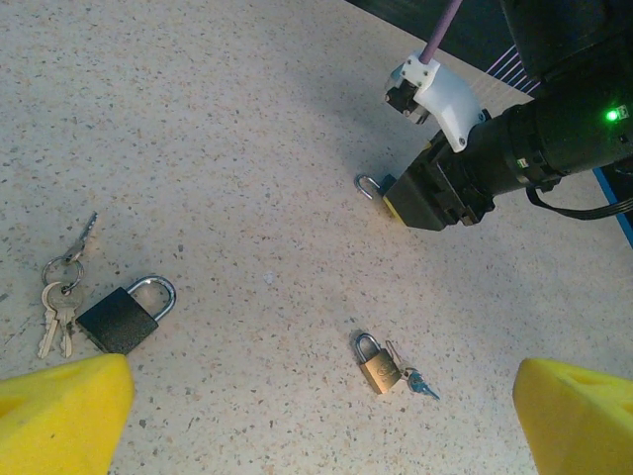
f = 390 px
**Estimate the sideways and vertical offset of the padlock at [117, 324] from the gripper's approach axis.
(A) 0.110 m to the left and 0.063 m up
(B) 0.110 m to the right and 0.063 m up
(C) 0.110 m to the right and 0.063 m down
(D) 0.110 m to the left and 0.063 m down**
(D)

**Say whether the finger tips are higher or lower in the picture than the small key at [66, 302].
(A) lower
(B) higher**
(A)

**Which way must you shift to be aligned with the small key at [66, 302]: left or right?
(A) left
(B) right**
(A)

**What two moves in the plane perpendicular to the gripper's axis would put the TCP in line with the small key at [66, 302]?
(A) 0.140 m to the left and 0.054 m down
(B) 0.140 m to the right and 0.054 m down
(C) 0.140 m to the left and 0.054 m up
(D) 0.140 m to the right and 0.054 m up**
(A)

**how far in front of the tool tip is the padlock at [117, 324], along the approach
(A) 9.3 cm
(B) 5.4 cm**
(A)

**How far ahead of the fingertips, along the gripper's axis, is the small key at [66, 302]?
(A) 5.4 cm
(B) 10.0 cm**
(B)

